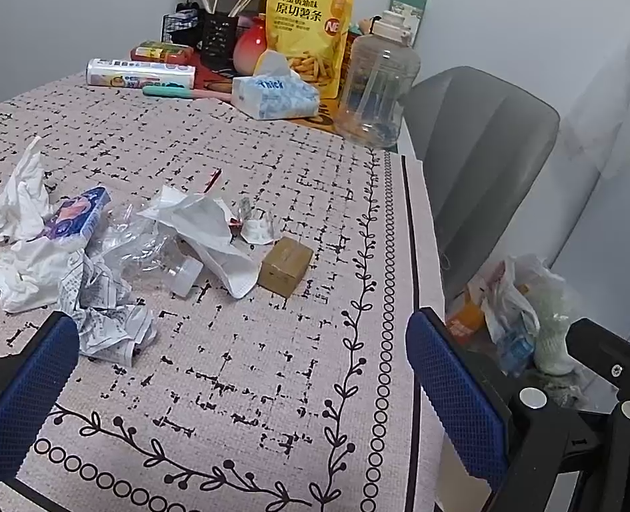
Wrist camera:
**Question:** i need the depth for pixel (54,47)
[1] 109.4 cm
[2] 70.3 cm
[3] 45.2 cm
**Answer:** [1]

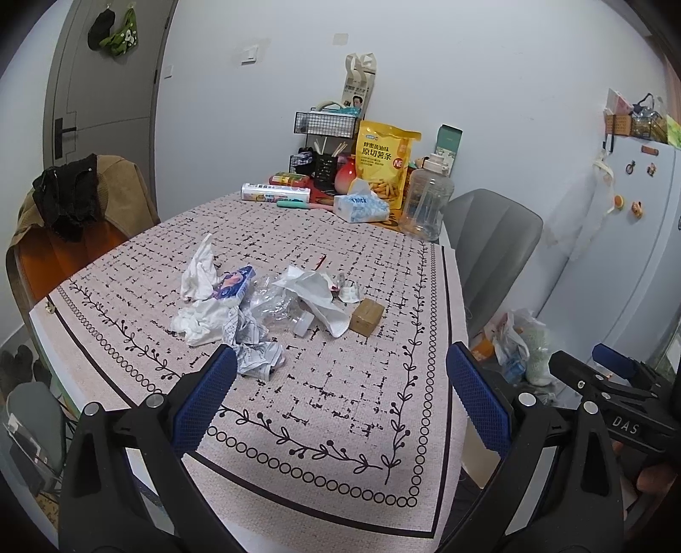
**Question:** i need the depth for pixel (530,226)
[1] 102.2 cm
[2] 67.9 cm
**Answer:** [2]

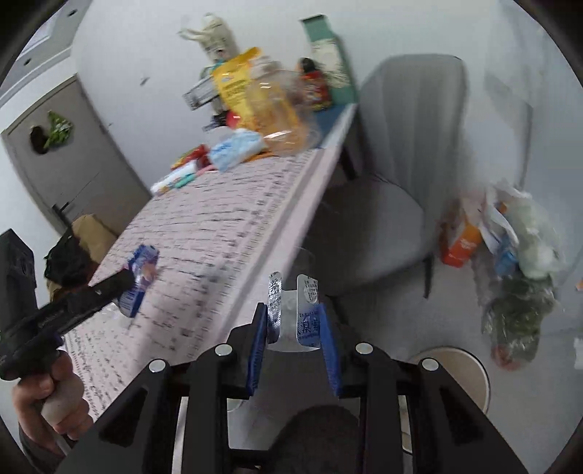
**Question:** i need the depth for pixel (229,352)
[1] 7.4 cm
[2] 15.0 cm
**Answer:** [1]

